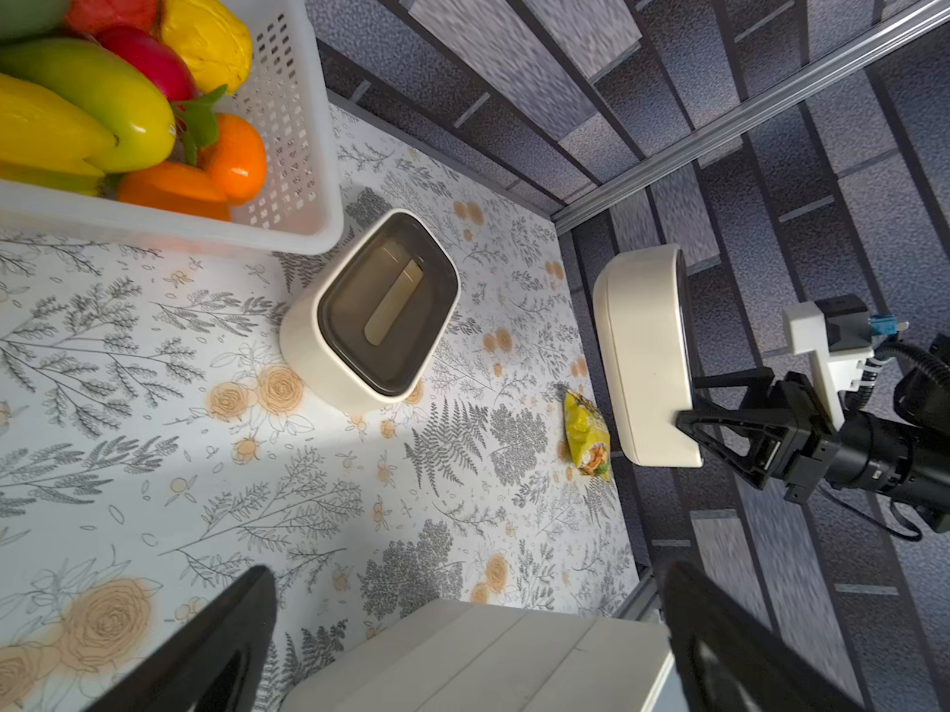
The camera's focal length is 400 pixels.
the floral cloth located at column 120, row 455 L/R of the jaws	left
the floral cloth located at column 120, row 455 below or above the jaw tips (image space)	above
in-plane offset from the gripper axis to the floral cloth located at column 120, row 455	left: 9 in and down: 3 in
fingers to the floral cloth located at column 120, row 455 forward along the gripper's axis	6 in
